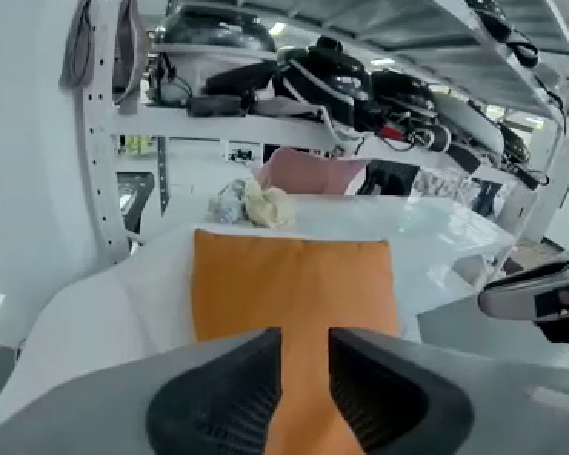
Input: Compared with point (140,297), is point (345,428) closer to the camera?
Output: Yes
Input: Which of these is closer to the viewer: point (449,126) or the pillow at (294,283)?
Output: The pillow at (294,283)
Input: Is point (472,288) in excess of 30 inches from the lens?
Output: Yes
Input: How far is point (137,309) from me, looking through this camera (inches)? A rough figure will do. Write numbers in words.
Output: Fourteen inches
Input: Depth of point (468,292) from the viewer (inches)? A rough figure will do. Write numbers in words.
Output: Forty-eight inches
